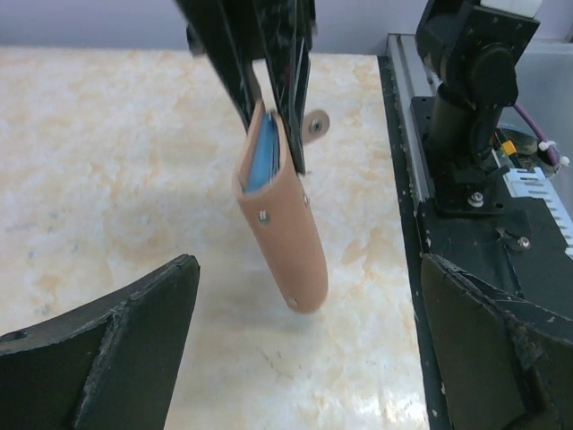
Range to the table at (x=55, y=178)? Reply in plain English.
Approximately 39.3 cm.
Pick the farther one: the point at (x=551, y=300) or the holder at (x=280, y=215). Reply in plain English.
My answer is the point at (x=551, y=300).
What's the depth to the point at (x=528, y=257)? Reply in plain English.
About 29.4 cm.
